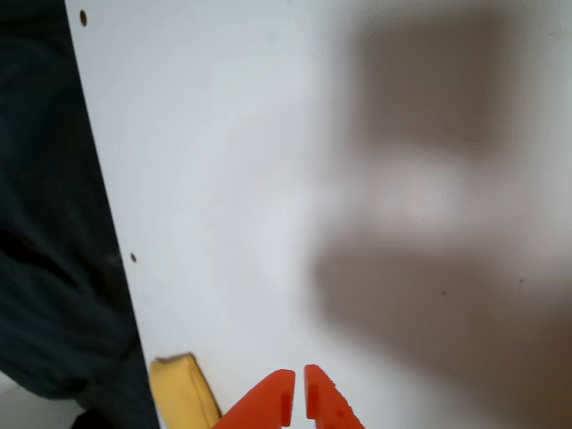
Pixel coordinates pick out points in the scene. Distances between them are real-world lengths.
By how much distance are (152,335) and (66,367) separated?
12.89 inches

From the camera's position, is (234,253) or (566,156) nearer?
(566,156)

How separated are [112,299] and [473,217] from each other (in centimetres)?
40.9

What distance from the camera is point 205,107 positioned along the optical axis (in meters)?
0.136

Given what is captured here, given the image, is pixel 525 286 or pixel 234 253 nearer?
pixel 525 286

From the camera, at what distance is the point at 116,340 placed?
0.439 metres

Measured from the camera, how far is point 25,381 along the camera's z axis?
52.0 cm

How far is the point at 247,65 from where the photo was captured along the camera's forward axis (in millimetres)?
114

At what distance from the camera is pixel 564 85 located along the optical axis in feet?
0.215

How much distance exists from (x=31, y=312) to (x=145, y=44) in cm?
41.2

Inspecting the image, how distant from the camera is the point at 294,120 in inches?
4.30

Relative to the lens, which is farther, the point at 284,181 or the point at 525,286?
the point at 284,181

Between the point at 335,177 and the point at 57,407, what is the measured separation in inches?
36.12

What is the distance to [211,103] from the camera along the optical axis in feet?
0.433

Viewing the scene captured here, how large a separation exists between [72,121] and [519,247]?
361 mm

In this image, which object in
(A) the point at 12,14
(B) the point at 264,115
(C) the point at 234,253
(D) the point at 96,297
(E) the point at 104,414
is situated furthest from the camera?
(E) the point at 104,414

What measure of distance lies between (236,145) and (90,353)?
1.543 ft

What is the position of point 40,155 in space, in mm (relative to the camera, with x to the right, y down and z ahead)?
(-242, -64, 308)

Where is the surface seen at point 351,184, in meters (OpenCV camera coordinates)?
(0.023, -0.012, 0.104)

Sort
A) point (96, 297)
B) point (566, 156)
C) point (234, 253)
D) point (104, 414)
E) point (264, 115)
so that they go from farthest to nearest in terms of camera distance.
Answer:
point (104, 414) > point (96, 297) > point (234, 253) > point (264, 115) > point (566, 156)

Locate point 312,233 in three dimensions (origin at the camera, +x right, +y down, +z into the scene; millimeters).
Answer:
(11, 6, 120)

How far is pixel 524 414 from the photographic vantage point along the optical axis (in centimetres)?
9.3

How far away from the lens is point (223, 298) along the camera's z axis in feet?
0.583
